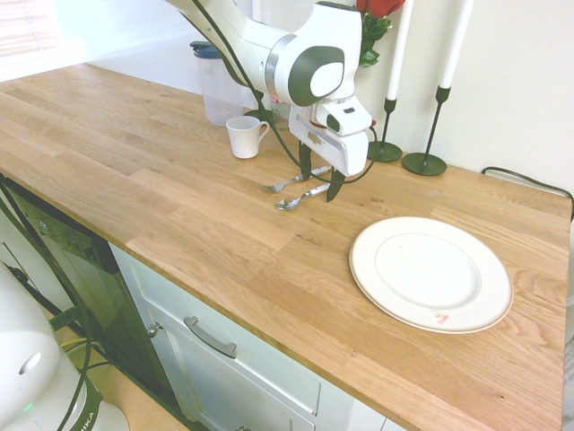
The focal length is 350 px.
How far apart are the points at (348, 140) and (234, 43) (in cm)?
22.7
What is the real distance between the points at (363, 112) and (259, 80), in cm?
18.3
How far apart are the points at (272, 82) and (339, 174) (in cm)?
22.9
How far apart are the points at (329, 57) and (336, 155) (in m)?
0.186
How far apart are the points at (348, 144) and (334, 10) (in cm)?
19.3
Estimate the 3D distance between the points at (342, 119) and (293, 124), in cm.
16.5
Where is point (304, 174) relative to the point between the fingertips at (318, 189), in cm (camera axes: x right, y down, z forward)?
-3.0, -3.2, 0.9
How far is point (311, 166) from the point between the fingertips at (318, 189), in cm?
5.1
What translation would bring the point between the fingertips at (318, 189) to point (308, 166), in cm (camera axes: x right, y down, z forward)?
-2.3, -4.8, 0.0
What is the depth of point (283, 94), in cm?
50.3
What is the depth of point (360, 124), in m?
0.572
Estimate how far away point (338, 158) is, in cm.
62.5
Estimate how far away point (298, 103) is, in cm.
50.7
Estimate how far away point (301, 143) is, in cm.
72.4
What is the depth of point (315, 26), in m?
0.488
